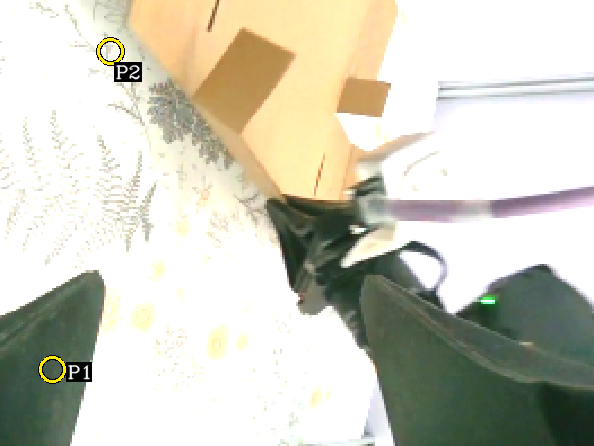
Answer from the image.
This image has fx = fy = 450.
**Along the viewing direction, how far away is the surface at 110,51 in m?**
0.29 m

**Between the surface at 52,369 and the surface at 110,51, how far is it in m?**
0.25 m

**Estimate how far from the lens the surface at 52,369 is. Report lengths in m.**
0.10 m

